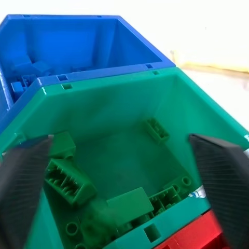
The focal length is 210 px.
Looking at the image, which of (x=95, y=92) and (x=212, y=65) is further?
(x=212, y=65)

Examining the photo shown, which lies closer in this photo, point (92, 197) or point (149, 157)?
point (92, 197)

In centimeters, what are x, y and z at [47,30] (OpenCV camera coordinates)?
(-8.7, -10.6, 22.3)

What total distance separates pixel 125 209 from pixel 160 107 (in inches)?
4.71

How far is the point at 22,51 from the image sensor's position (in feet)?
0.731

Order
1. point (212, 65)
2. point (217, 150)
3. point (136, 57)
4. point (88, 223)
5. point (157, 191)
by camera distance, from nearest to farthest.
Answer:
point (217, 150), point (88, 223), point (157, 191), point (136, 57), point (212, 65)

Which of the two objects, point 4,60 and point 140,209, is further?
point 4,60

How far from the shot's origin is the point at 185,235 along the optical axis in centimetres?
10.6

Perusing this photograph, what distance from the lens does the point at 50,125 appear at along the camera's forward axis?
0.161 meters

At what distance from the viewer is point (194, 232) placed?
0.353ft

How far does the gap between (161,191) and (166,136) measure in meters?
0.060

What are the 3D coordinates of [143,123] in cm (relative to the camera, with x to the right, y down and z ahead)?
(2.2, -0.2, 23.9)

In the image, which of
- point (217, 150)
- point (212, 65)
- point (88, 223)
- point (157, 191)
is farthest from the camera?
point (212, 65)

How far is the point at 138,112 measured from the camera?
219 mm

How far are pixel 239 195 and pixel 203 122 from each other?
5.31 inches

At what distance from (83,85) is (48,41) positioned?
11.6 centimetres

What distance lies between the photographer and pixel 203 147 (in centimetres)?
9.0

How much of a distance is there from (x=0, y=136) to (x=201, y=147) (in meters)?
0.144

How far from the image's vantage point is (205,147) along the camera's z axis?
88 millimetres

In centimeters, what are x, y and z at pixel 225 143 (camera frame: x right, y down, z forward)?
(3.8, 0.7, 7.9)

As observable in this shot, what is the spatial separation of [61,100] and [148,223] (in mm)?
100

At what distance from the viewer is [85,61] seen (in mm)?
275

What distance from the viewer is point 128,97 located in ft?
0.624
